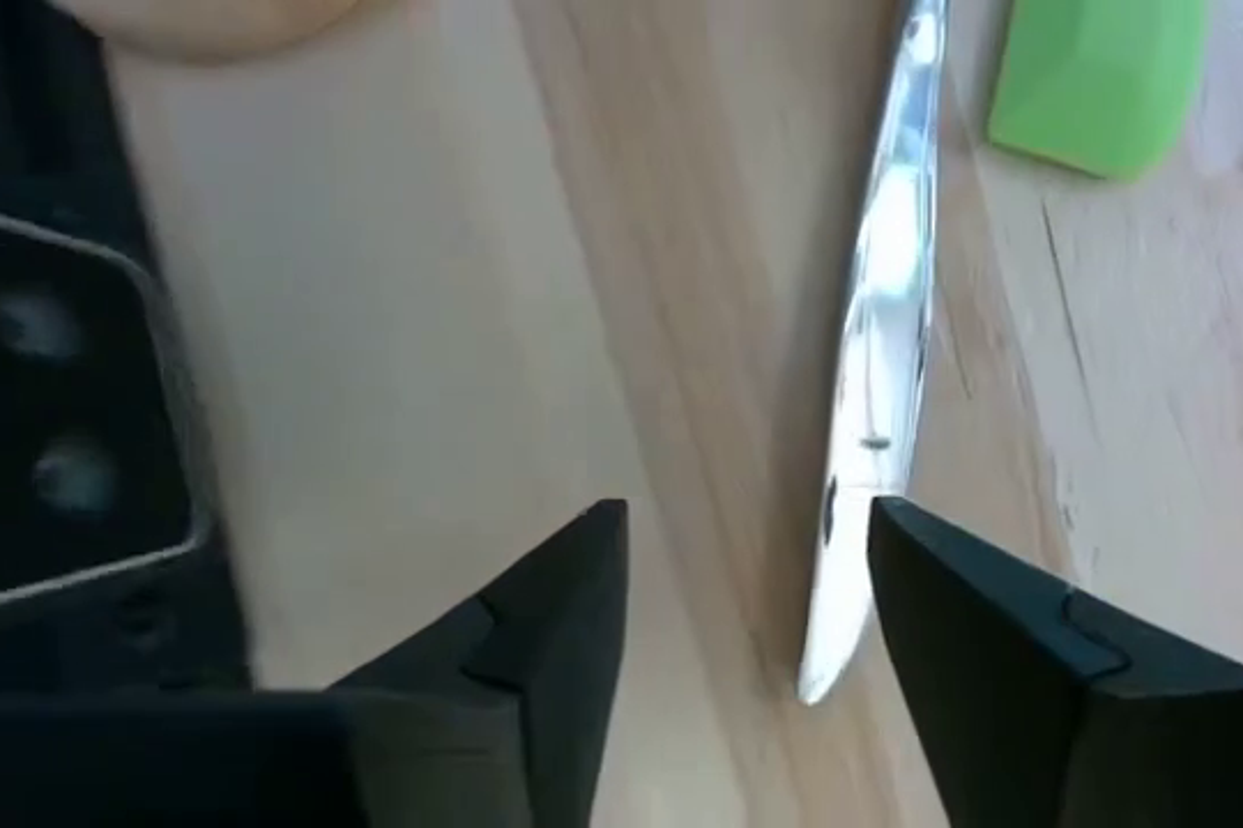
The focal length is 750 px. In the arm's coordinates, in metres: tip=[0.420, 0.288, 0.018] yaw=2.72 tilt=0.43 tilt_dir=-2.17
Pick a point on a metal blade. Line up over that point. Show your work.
Metal blade: at (878, 346)
Where the gripper would land: (749, 527)
Gap right in the picture ≈ 0.023 m
Gap up in the picture ≈ 0.032 m
Picture right, in the arm's axes = (cos(yaw), sin(yaw)) = (cos(2.72), sin(2.72)) = (-0.912, 0.409)
Picture up, in the arm's axes = (-sin(yaw), cos(yaw)) = (-0.409, -0.912)
Move = gap right × picture right + gap up × picture up = 0.023 × (-0.912, 0.409) + 0.032 × (-0.409, -0.912) = (-0.034, -0.020) m
Goal = tip + move = (0.420, 0.288) + (-0.034, -0.020) = (0.386, 0.268) m
Length of the move = √((-0.034)² + (-0.020)²) = 0.039 m
Lined up to begin with (within 0.02 m)? 0.039 ≥ 0.02, so no
